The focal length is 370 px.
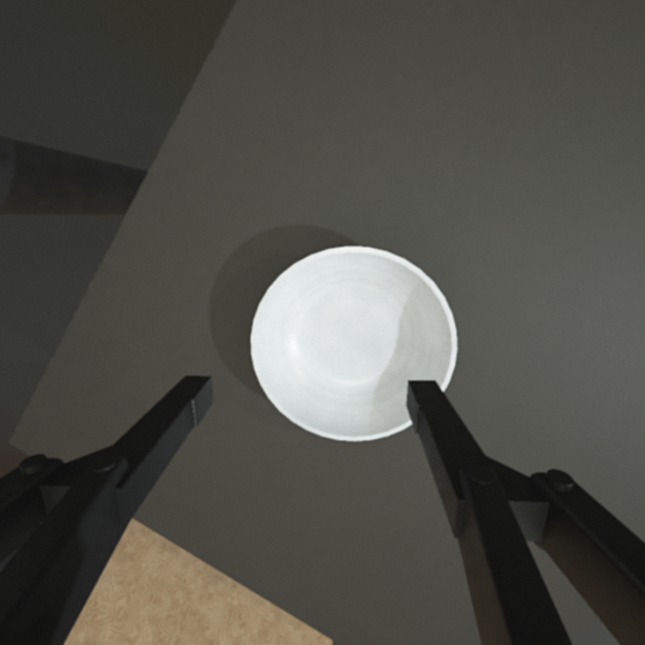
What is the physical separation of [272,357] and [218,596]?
0.531 metres

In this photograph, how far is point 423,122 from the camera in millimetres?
230

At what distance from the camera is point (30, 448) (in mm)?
321

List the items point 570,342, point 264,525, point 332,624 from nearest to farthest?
point 570,342 < point 264,525 < point 332,624

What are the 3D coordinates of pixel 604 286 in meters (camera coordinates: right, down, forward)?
(0.188, -0.024, 0.247)

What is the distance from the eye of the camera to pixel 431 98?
22.6 cm

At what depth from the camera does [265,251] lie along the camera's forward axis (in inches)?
10.19

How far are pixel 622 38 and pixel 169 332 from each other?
0.339 m

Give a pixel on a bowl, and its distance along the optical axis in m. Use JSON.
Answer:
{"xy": [351, 341], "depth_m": 0.267}

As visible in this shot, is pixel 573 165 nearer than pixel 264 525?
Yes

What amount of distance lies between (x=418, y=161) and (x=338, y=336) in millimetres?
127

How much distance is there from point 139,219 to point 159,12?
862 millimetres

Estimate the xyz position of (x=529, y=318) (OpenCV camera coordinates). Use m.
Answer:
(0.143, -0.003, 0.257)

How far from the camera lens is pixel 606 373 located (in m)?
0.263

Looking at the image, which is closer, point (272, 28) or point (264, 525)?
point (272, 28)

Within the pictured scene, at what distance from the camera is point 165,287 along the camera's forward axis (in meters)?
0.272

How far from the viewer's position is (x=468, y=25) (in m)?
0.215

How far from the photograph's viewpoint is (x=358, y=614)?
342 millimetres
